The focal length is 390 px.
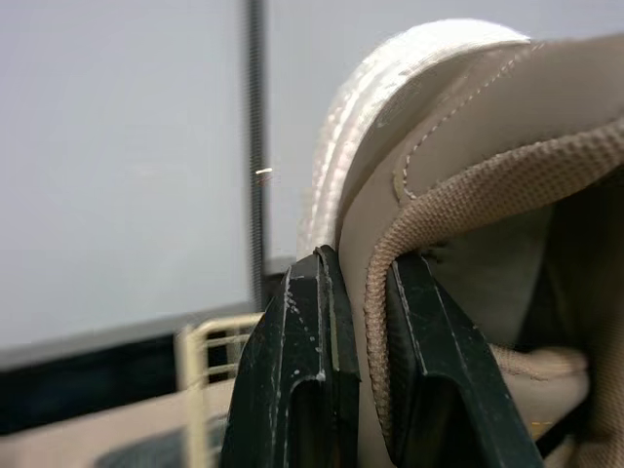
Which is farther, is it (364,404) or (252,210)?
(252,210)

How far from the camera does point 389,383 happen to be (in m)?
0.068

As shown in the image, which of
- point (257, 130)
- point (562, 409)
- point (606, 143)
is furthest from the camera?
point (257, 130)

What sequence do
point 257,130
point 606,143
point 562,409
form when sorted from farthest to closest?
point 257,130 → point 562,409 → point 606,143

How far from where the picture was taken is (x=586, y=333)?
91 millimetres

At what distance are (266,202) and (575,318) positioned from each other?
2.008ft

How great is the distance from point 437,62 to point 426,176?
1.91 inches

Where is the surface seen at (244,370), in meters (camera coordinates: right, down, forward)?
(-0.011, 0.023, 0.063)

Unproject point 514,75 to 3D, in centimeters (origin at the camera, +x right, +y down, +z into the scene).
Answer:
(3.5, -2.7, 6.8)

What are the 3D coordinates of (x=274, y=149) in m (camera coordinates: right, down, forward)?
(-0.070, -0.142, 0.677)

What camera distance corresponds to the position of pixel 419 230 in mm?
70

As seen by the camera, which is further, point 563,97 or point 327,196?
point 327,196

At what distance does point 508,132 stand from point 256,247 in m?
0.636

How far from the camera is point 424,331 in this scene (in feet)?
0.204

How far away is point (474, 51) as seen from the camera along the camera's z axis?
0.105 m

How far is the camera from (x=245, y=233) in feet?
2.199

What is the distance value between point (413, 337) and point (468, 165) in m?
0.031

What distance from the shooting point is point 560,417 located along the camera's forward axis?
0.082 metres

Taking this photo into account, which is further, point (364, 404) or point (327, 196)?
point (327, 196)

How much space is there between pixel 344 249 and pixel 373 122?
0.041m

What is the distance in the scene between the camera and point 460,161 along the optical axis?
0.067 meters

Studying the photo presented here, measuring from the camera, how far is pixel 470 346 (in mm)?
61

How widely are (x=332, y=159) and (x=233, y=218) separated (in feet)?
1.858
